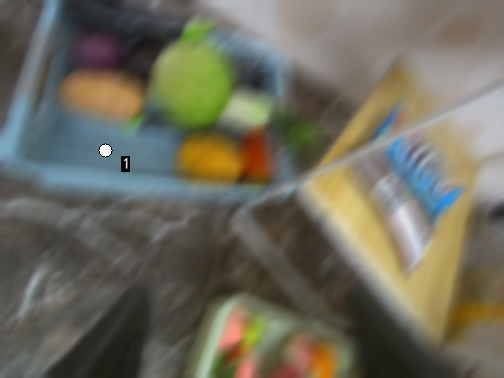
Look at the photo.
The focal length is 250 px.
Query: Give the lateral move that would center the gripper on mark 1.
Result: 6.8in to the left
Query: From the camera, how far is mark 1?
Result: 12.3in
